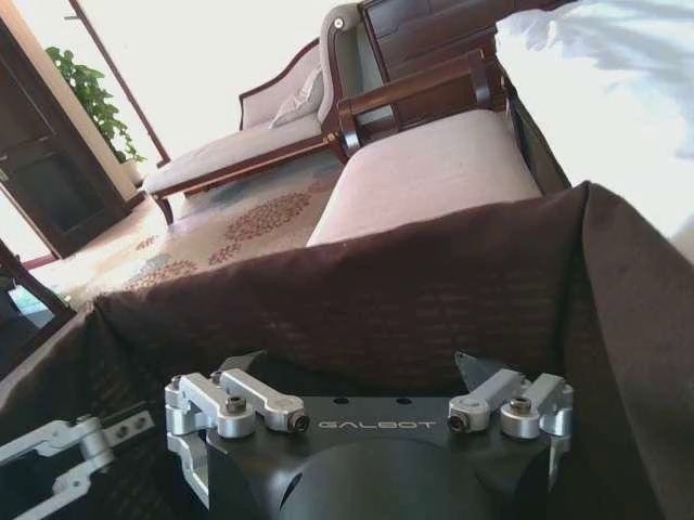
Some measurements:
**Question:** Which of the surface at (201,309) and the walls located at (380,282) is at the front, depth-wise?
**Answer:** the walls located at (380,282)

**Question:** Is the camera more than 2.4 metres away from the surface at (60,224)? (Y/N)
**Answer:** Y

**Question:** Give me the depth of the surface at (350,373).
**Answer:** about 0.36 metres

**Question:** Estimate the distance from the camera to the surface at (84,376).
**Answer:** about 0.36 metres

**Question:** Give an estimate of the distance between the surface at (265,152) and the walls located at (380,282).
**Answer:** about 2.71 metres

